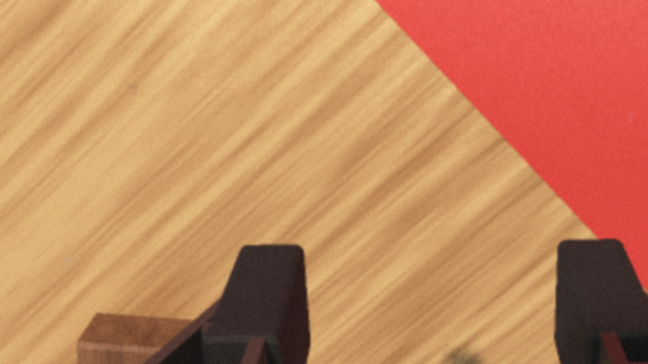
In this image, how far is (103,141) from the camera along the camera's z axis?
0.742 feet

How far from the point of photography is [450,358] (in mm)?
239

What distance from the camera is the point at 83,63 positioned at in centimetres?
21.9

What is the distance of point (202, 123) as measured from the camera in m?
0.222

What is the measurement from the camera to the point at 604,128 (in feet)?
0.698

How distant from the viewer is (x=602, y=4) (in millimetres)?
202

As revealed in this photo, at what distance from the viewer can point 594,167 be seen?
0.711 feet

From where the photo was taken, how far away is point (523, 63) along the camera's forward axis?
0.209 metres

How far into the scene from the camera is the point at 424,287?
0.232 m
